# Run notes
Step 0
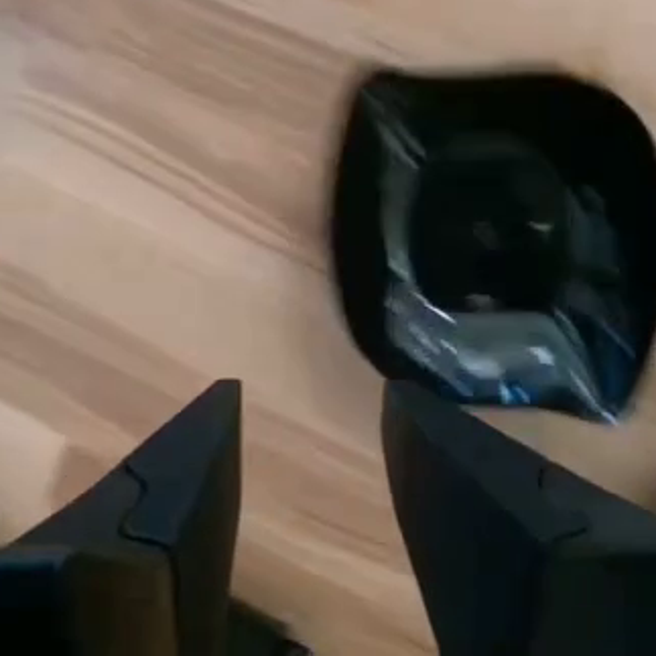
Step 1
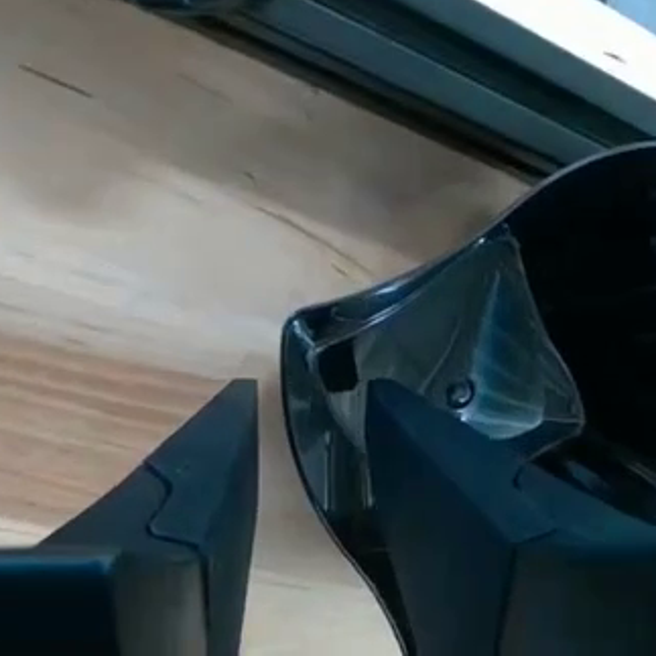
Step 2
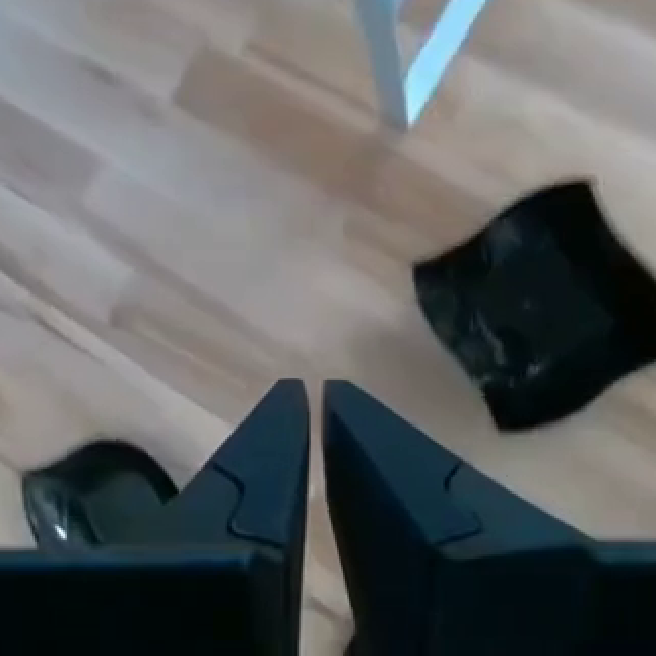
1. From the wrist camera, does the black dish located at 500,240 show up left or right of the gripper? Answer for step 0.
right
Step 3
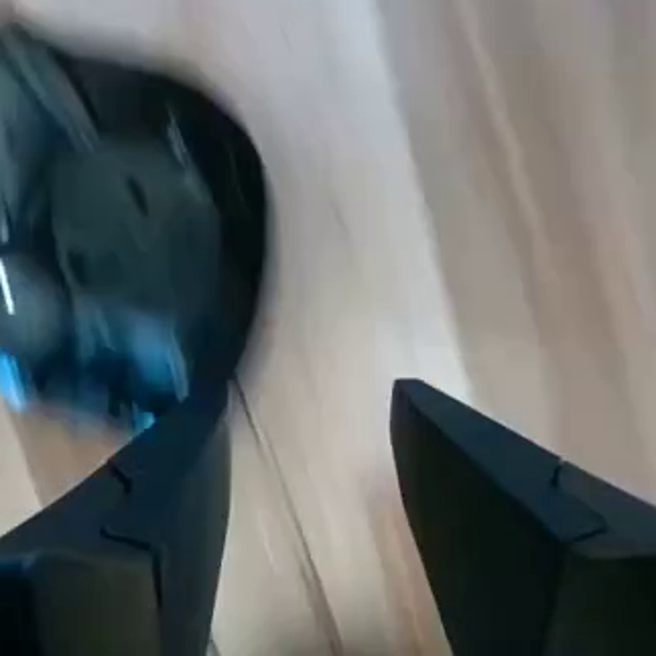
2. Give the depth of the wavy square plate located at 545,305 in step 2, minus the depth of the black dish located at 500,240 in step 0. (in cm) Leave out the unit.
10.5
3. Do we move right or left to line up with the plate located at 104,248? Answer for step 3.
left
